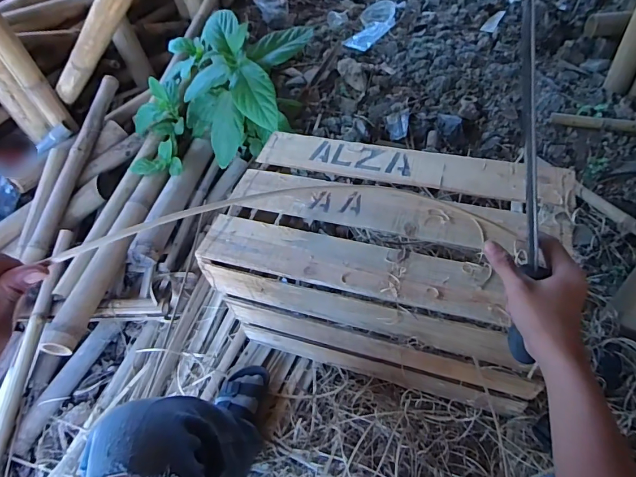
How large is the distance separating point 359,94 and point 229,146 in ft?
2.04

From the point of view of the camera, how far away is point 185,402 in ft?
1.76

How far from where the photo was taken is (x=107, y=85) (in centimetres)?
135.8

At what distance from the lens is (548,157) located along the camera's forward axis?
1247mm

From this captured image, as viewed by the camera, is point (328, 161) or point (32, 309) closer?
point (328, 161)

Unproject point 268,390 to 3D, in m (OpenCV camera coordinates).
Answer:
(-0.110, 0.339, 0.897)

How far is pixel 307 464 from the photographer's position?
2.543ft

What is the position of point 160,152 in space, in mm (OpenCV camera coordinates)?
(-470, -258, 1215)

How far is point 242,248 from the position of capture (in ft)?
2.27

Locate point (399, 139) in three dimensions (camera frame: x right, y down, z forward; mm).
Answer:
(276, -335, 1348)

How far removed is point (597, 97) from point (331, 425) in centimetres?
135.3

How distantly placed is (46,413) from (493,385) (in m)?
0.96

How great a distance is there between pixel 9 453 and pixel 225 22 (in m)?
1.18

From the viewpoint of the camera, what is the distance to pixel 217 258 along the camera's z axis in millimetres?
685

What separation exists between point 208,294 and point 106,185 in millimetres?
512

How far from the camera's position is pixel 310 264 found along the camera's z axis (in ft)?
2.14

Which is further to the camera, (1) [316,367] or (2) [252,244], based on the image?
(1) [316,367]

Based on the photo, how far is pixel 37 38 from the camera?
1395 mm

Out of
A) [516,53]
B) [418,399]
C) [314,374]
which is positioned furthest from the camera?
[516,53]

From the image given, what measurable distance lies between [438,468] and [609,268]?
0.65 metres

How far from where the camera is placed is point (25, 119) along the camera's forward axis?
1306 mm

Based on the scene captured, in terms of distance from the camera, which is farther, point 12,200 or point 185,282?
point 12,200

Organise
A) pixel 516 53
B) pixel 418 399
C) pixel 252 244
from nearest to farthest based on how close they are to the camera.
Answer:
pixel 252 244 < pixel 418 399 < pixel 516 53
